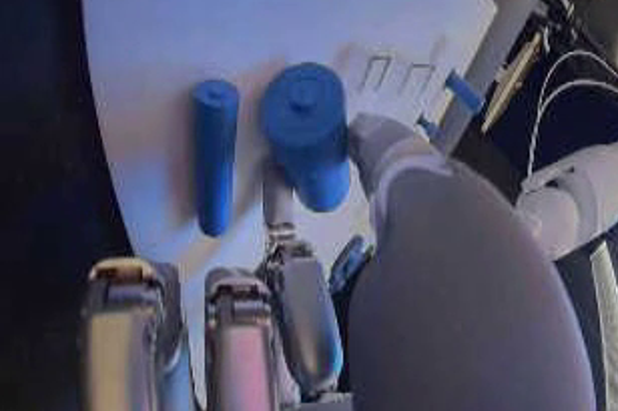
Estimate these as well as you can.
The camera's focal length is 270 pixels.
Input: Report the longest visible dimension of the thinner blue peg. Answer in cm. No need to be exact.
Output: Around 5 cm long.
